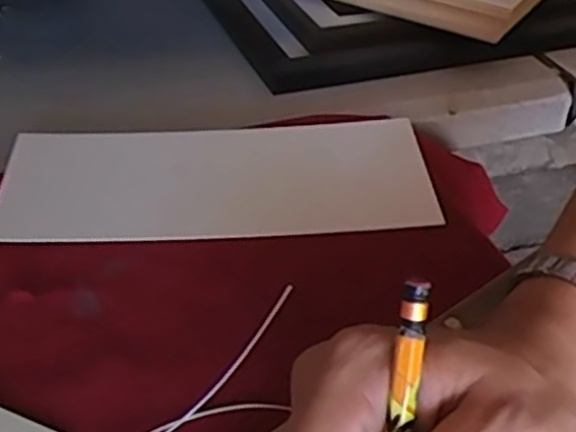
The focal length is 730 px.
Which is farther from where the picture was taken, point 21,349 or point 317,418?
point 21,349

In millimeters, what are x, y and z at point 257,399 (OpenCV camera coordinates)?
(-12, 71, 284)

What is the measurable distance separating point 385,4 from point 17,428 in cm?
39.5

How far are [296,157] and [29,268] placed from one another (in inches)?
6.04

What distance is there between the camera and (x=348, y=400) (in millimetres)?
194

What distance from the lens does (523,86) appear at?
20.49 inches

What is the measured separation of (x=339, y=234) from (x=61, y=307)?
0.437ft

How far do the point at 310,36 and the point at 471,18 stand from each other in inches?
4.48

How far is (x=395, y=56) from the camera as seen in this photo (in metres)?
0.52

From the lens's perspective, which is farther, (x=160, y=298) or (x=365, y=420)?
(x=160, y=298)

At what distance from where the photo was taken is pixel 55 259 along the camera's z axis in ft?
1.12

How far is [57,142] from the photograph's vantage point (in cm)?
40.4

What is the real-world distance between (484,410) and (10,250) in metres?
0.24

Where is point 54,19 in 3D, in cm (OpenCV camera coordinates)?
(-20.1, -16.9, 63.8)

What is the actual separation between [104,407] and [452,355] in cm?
14.4

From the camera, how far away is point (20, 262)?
0.34 meters

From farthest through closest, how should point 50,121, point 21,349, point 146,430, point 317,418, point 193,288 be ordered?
point 50,121, point 193,288, point 21,349, point 146,430, point 317,418

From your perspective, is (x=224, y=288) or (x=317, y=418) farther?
(x=224, y=288)

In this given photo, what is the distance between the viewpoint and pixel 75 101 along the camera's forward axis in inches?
21.77

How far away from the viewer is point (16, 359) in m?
0.30

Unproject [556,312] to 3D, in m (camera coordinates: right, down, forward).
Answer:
(0.091, 0.033, 0.246)

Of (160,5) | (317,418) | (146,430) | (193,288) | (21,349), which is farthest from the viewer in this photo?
(160,5)

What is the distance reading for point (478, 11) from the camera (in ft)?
1.63
